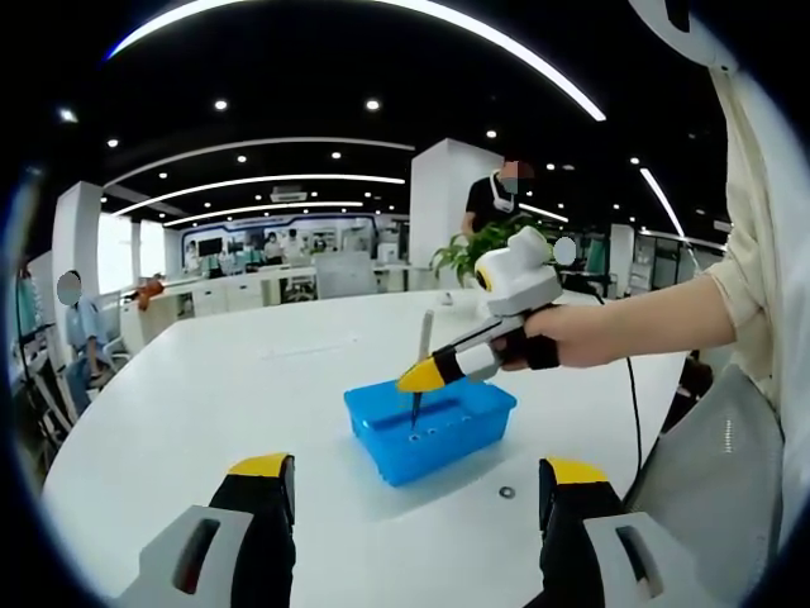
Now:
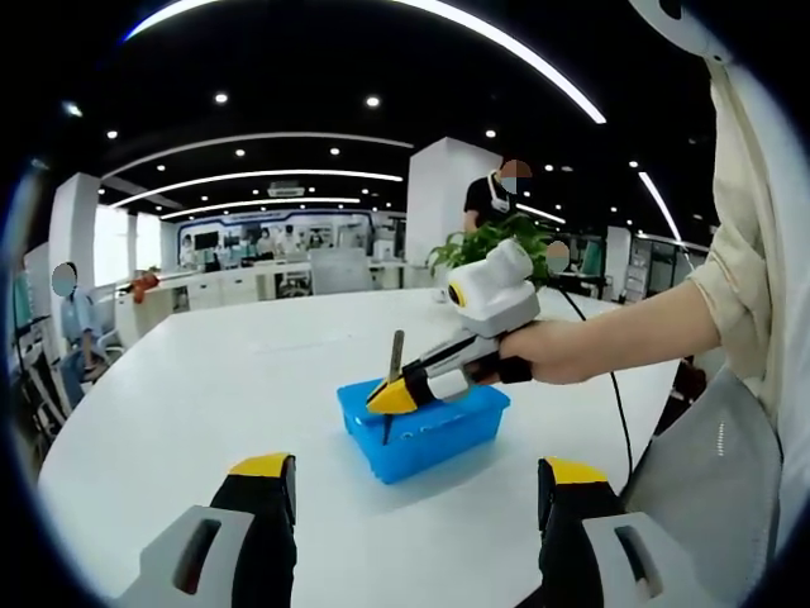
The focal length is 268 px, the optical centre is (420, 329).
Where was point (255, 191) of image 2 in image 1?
[257, 197]
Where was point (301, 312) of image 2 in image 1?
[307, 316]
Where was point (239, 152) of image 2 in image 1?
[241, 158]
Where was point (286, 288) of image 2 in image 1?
[291, 293]
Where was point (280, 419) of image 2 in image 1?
[286, 424]
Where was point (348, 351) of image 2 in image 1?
[354, 355]
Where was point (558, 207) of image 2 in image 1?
[561, 205]
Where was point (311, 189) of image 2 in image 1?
[314, 193]
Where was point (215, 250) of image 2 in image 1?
[219, 256]
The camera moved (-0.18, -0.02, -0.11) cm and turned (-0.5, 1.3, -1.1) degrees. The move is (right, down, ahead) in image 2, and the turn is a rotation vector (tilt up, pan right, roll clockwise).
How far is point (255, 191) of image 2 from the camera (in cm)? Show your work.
Match in image 1: (257, 197)
Lens distortion: too large to triangulate
Depth ≈ 412.6 cm
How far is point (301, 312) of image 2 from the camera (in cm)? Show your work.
Match in image 1: (307, 316)
Lens distortion: too large to triangulate
Depth ≈ 81.9 cm
